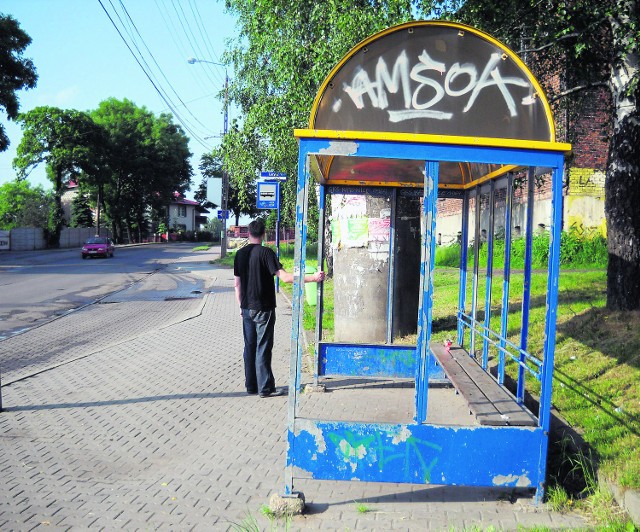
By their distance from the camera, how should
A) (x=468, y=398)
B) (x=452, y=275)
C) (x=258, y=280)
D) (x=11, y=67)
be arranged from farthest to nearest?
(x=11, y=67), (x=452, y=275), (x=258, y=280), (x=468, y=398)

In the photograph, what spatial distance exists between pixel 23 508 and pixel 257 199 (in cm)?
1365

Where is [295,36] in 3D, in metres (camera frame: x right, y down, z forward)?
(-0.49, -4.55, 13.30)

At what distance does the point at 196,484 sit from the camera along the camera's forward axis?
183 inches

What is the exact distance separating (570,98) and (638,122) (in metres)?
3.12

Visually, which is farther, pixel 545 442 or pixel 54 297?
pixel 54 297

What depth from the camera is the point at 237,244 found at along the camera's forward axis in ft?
182

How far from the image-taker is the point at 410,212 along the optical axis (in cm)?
899

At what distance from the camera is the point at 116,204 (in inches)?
2916

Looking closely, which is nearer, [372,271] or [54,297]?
[372,271]

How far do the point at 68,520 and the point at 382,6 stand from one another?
31.8 feet

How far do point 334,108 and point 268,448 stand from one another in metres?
2.74

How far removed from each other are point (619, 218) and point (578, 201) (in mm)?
11022

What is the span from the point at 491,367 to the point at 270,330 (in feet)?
8.03

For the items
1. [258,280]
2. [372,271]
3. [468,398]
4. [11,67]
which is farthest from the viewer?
[11,67]

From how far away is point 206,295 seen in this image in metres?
19.0

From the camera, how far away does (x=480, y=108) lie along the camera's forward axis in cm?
439

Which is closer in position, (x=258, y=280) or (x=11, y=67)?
(x=258, y=280)

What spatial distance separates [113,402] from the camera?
6898 millimetres

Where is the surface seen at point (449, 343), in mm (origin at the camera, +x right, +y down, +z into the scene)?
(1376, 824, 7133)

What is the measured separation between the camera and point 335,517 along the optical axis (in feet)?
13.5

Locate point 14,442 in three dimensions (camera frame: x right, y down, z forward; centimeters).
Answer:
(-252, 146, 554)

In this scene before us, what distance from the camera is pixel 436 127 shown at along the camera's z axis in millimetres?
4410
